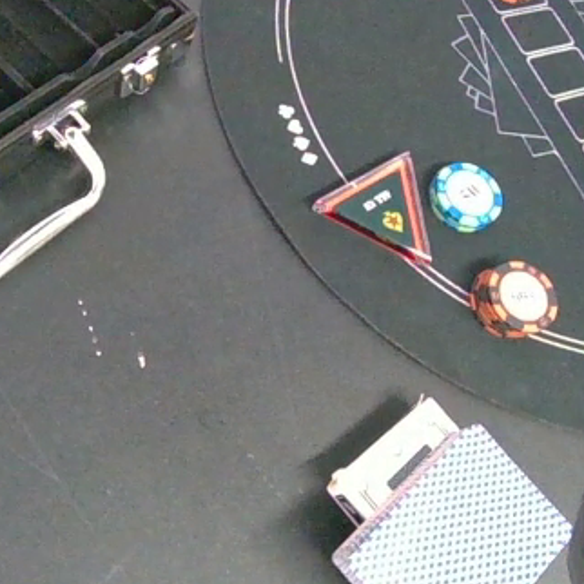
you're the gripper. is the black case at (46,19) less than 50 centimeters from your fingertips? (yes/no)
yes
How far does the red triangle marker at (379,205) sit from the gripper fingertips? Round it. Reply in plain English.
Right now, the red triangle marker at (379,205) is 32 centimeters from the gripper tips.
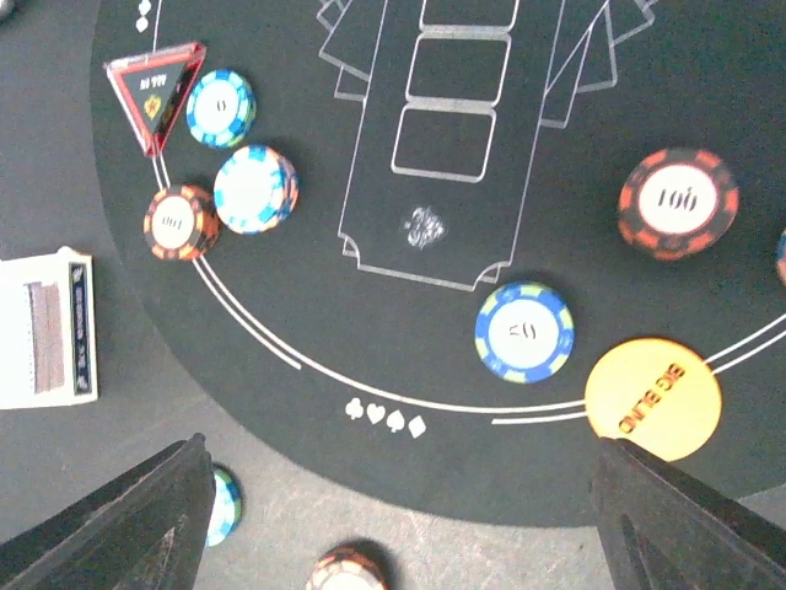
you're the gripper. is the red triangle marker at (151,82) less than 10 centimeters from your fingertips? (yes/no)
no
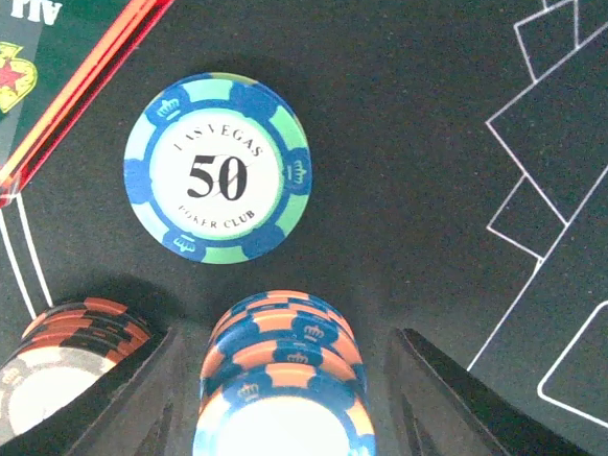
you're the gripper. is the blue-and-white chip at (217,161) less than 10 centimeters from your fingertips? (yes/no)
yes
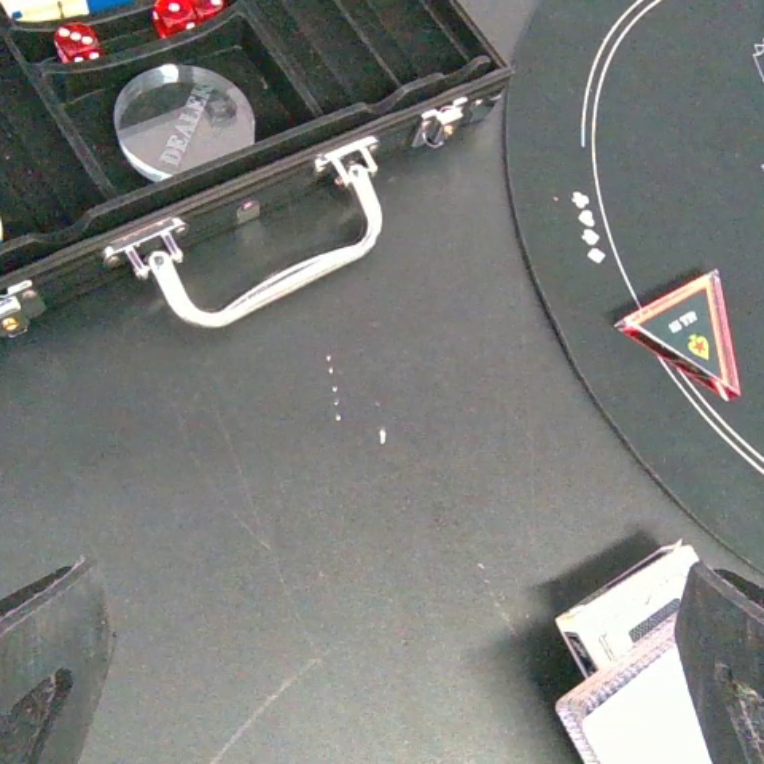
you're the gripper. is the red triangle marker at (683,325) less than 20 centimeters from your fingertips? (yes/no)
no
